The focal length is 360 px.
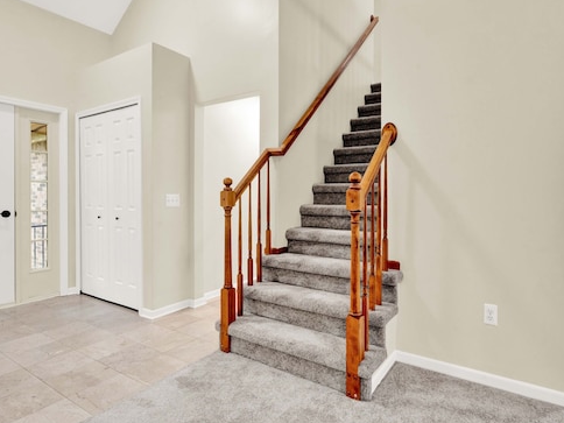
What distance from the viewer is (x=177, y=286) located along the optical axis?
374 cm

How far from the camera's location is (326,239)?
2.85 m

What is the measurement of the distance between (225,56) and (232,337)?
248 centimetres

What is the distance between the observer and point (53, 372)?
8.26ft

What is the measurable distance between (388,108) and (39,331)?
3.33 metres

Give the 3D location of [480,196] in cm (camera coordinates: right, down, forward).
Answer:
(120, -9, 210)

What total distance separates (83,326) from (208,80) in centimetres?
249

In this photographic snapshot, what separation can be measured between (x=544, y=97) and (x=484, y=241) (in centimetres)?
87

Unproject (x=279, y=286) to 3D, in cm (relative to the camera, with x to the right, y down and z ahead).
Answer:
(-1, 55, 275)

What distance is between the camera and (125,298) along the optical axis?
12.5 ft

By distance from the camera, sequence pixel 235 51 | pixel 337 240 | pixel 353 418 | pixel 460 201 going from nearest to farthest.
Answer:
pixel 353 418 < pixel 460 201 < pixel 337 240 < pixel 235 51

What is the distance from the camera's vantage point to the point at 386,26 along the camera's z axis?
8.00 feet

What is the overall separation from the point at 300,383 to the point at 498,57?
2.23 metres

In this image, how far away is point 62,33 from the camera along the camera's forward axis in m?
4.15

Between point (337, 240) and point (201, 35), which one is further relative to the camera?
point (201, 35)

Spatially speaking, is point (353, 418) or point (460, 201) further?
point (460, 201)

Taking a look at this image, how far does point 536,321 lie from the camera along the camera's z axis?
1953 mm

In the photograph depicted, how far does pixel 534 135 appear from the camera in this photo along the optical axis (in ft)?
6.31

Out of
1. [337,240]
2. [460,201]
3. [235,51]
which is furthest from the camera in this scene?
[235,51]

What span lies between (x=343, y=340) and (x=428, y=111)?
5.07ft

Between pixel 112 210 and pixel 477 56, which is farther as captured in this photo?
pixel 112 210

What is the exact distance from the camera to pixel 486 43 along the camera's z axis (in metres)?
2.05

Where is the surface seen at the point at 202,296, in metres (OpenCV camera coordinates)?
(-0.82, 0.89, 3.91)
